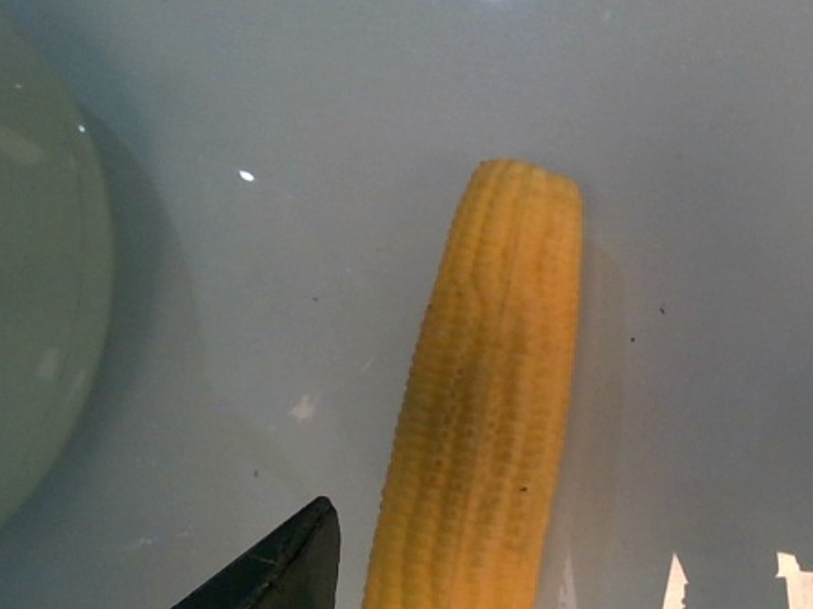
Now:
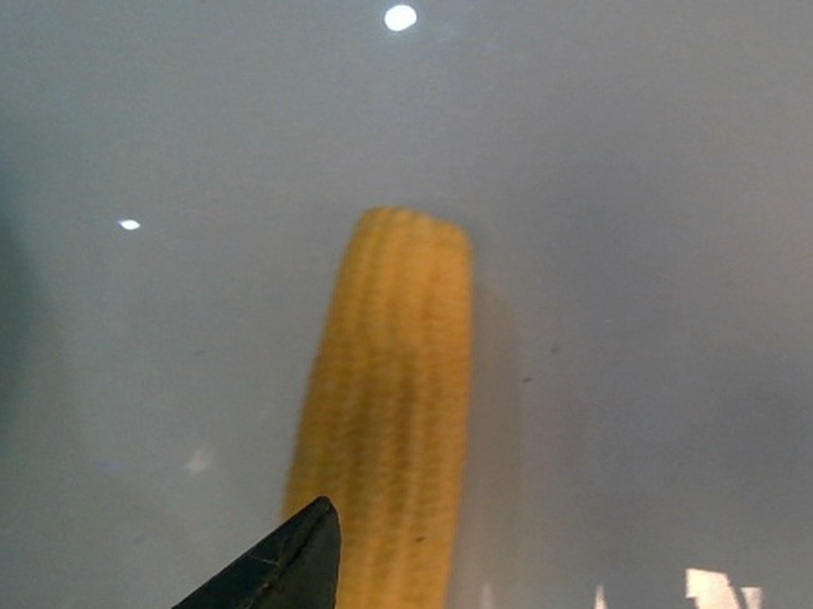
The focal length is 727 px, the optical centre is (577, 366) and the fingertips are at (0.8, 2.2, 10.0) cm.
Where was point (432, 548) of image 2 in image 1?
[534, 499]
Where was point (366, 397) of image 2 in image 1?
[477, 346]
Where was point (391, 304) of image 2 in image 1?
[505, 255]
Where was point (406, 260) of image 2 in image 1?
[520, 213]
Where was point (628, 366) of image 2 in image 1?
[730, 333]
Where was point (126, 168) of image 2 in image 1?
[251, 121]
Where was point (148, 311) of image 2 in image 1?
[269, 259]
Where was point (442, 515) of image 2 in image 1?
[545, 467]
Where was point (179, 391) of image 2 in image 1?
[296, 336]
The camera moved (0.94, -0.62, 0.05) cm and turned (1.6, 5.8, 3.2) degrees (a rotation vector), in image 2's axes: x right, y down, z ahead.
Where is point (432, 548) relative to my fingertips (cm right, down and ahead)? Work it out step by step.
In image 1: (534, 499)
Lens distortion: small
With the camera's turn undone = (534, 499) rotated by (-1.6, -5.8, -3.2) degrees = (467, 526)
Parallax in x = 467 − 432 = 35 px
Pixels from centre = 467 − 577 = -110 px
Depth = (focal length × move right − pixels from centre × move ahead) / parallax = (727 × 0.94 − (-110) × 0.05) / 35 = (683.38 − (-5.5)) / 35 = 688.88 / 35 = 19.7 cm
Right of the camera = (x − centre x) × depth / focal length = (432 − 577) × 19.7 / 727 = -3.9 cm
Down from the camera = (y − centre y) × depth / focal length = (548 − 366) × 19.7 / 727 = 4.9 cm
From the fingertips = (right, down, depth) − fingertips = (-3.9, 4.9, 19.7) − (0.8, 2.2, 10.0) = (-4.7, 2.7, 9.7) cm
Between the fingers? no
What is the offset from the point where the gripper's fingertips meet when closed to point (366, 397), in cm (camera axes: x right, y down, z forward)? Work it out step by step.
In image 1: (477, 346)
Lens distortion: small
With the camera's turn undone = (477, 346) rotated by (-1.6, -5.8, -3.2) degrees = (400, 374)
Parallax in x = 400 − 366 = 34 px
Pixels from centre = 400 − 577 = -177 px
Depth = (focal length × move right − pixels from centre × move ahead) / parallax = (727 × 0.94 − (-177) × 0.05) / 34 = (683.38 − (-8.85)) / 34 = 692.23 / 34 = 20.4 cm
Right of the camera = (x − centre x) × depth / focal length = (366 − 577) × 20.4 / 727 = -5.9 cm
Down from the camera = (y − centre y) × depth / focal length = (397 − 366) × 20.4 / 727 = 0.9 cm
From the fingertips = (right, down, depth) − fingertips = (-5.9, 0.9, 20.4) − (0.8, 2.2, 10.0) = (-6.7, -1.3, 10.4) cm
Between the fingers? no
